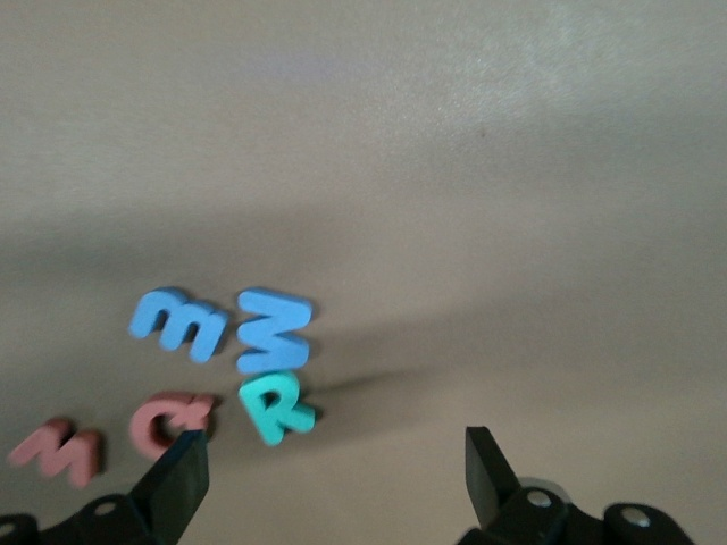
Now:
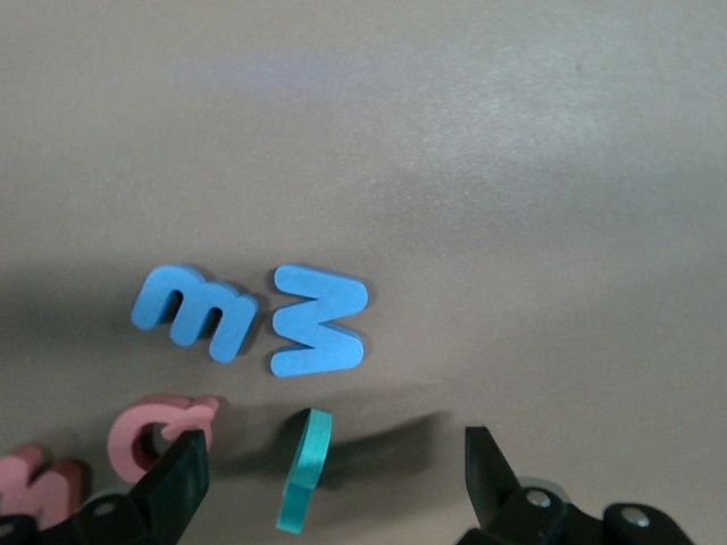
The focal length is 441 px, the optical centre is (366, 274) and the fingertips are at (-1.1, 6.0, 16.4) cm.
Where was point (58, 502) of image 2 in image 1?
[80, 462]
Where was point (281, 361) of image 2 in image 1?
[244, 362]
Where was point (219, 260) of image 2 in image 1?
[197, 284]
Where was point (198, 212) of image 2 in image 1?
[179, 248]
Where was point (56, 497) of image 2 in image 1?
[79, 458]
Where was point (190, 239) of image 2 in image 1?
[173, 268]
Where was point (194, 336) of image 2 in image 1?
[178, 343]
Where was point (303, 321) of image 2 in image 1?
[261, 333]
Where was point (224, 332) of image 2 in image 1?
[201, 340]
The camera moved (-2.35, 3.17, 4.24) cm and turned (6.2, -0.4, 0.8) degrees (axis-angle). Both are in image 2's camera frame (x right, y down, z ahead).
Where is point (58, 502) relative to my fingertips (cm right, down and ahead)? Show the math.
Match in image 1: (80, 462)
Lens distortion: small, but there's too little parallax to triangulate reliably
Depth by eye: about 15.0 cm
Right of the camera: about -10.6 cm
Down from the camera: about 7.9 cm
Offset = (right, down, depth) - fingertips = (-10.6, 7.9, 15.0) - (-1.1, 6.0, 16.4) = (-9.5, 1.9, -1.4) cm
Would the fingertips close on that exact spot? no
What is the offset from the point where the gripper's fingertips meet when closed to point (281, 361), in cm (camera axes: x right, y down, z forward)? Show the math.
Match in image 1: (244, 362)
Lens distortion: small
With the camera's turn undone = (244, 362) rotated by (-6.2, 0.4, -0.8) degrees = (246, 414)
Disparity in y = 414 - 361 = 53 px
Pixels from centre = 414 - 274 = 140 px
Depth = (focal length * move down - pixels from centre * move ahead) / disparity = (441 * 3.17 - 140 * 4.24) / 53 = (1397.97 - 593.6) / 53 = 804.37 / 53 = 15.2 cm
Right of the camera = (x - centre x) * depth / focal length = (281 - 366) * 15.2 / 441 = -2.9 cm
Down from the camera = (y - centre y) * depth / focal length = (361 - 274) * 15.2 / 441 = 3.0 cm
Offset = (right, down, depth) - fingertips = (-2.9, 3.0, 15.2) - (-1.1, 6.0, 16.4) = (-1.8, -3.0, -1.2) cm
Would the fingertips close on that exact spot? no
